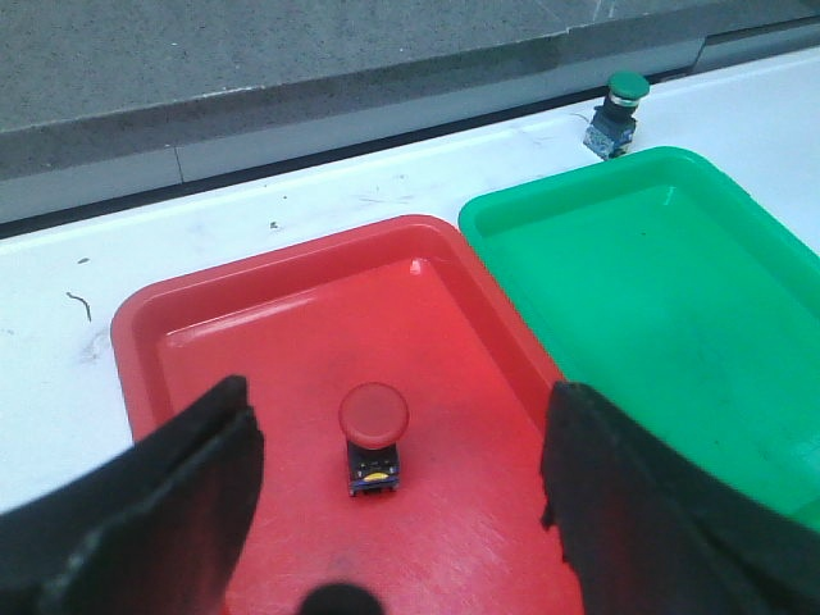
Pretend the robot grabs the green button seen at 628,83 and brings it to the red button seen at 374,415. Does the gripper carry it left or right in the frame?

left

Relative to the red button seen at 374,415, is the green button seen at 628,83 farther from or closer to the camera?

farther

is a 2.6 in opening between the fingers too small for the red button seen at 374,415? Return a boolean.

False

